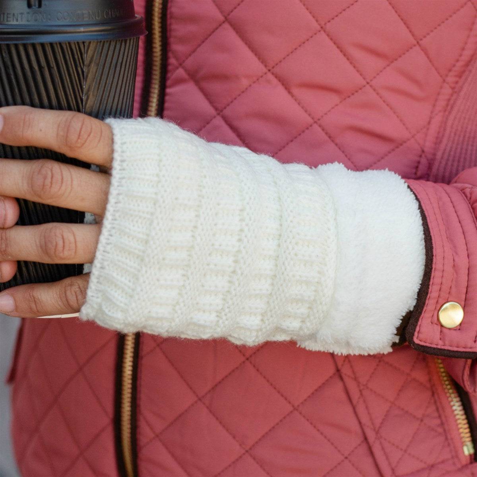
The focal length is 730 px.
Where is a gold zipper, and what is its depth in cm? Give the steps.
Pixel: (456, 409)
Edges: (438, 357), (472, 454)
Size in pixels = √((472 − 438)² + (454 − 357)²) = 103 px
True size ≈ 4.5 cm
Distance from the camera = focal length × true size / size in pixels = 730 × 4.5 / 103 = 31.9 cm
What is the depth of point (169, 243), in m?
0.263
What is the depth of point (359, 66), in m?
0.314
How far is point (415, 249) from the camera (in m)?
0.293
